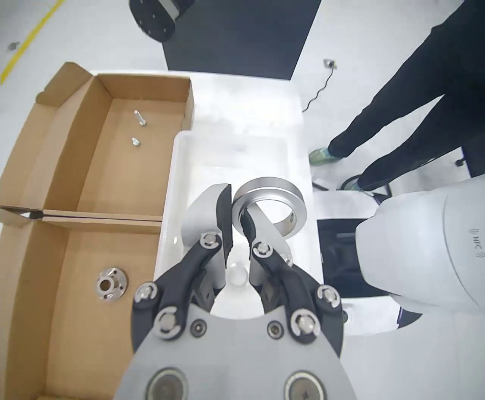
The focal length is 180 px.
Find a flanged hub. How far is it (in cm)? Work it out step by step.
Location: (111, 283)
Endpoints: (110, 267), (113, 300)
Size in pixels = √((113 − 110)² + (300 − 267)²) = 33 px
Real size ≈ 5.5 cm
Depth = focal length × real size ÷ size in pixels = 180 × 5.5 ÷ 33 = 30.0 cm
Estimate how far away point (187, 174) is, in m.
0.384
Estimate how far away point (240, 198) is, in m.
0.119
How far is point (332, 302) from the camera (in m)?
0.070
